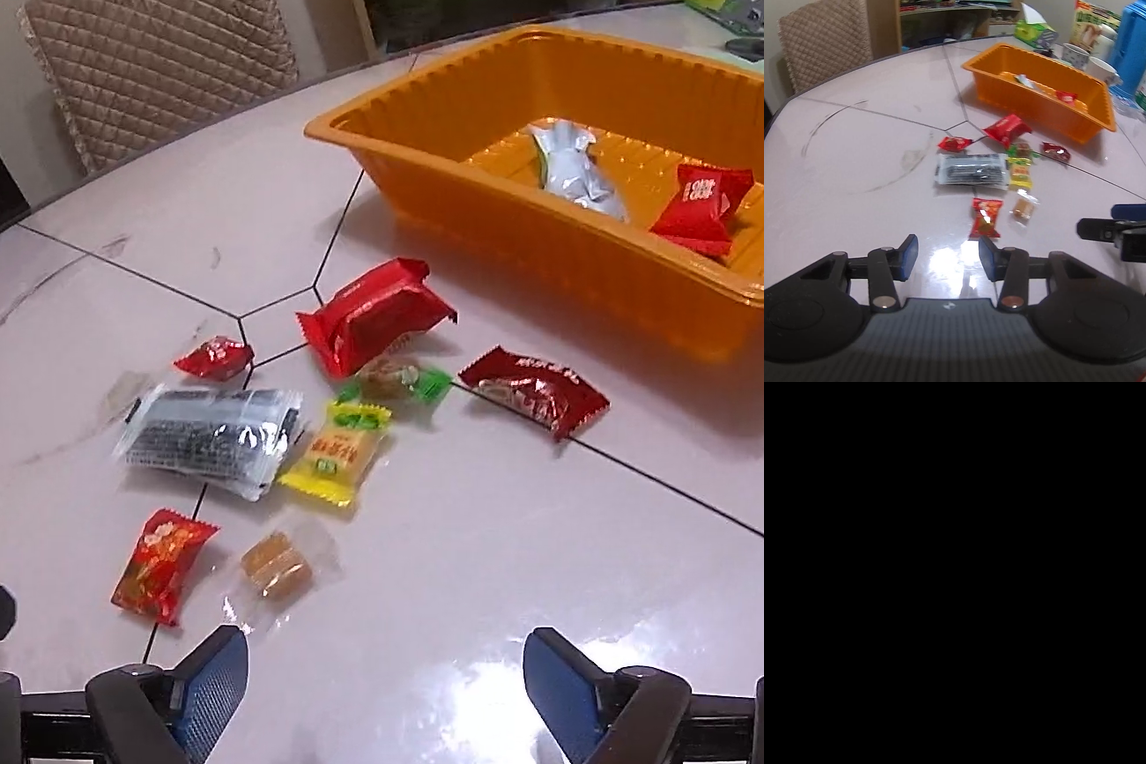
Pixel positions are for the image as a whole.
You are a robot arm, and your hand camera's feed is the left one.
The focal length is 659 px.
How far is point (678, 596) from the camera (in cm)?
20.7
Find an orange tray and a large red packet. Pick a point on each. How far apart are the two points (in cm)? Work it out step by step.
Orange tray: at (563, 261), depth ~ 28.1 cm
Large red packet: at (374, 314), depth ~ 28.2 cm
Offset in the image plane ~ 9.0 cm
Depth offset = 28.2 - 28.1 = 0.1 cm
Straight-line distance = sqrt(offset in the image plane**2 + depth offset**2) = sqrt(9.0**2 + 0.1**2) = 9.0 cm
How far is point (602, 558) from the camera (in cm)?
22.3
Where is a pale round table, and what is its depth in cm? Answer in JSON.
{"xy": [695, 543], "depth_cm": 21.7}
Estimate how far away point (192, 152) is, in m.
0.523
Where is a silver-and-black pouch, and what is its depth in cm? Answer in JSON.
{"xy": [211, 437], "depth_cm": 26.7}
